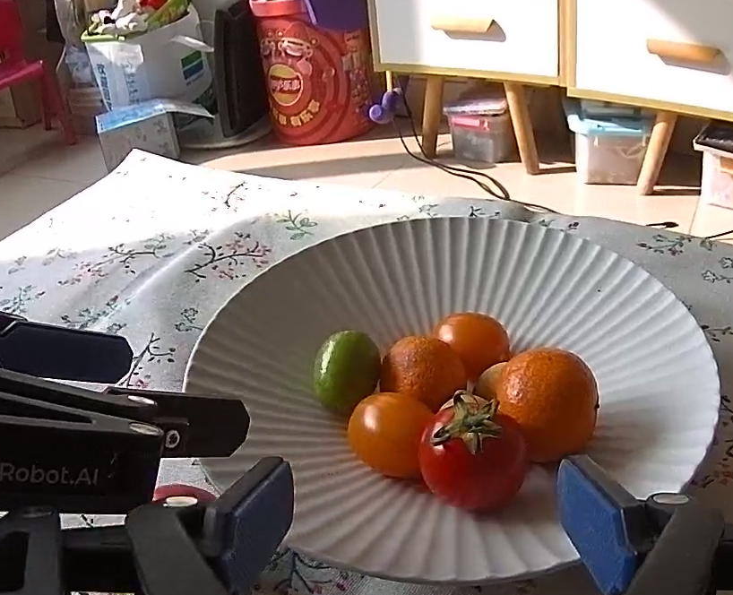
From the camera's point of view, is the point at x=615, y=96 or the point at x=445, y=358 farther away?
the point at x=615, y=96
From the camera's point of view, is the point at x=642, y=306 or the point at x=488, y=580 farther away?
the point at x=642, y=306
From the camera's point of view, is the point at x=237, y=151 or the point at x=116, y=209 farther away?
the point at x=237, y=151
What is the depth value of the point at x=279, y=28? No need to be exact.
approximately 132 centimetres
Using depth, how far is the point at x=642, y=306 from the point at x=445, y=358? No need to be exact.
approximately 9 centimetres
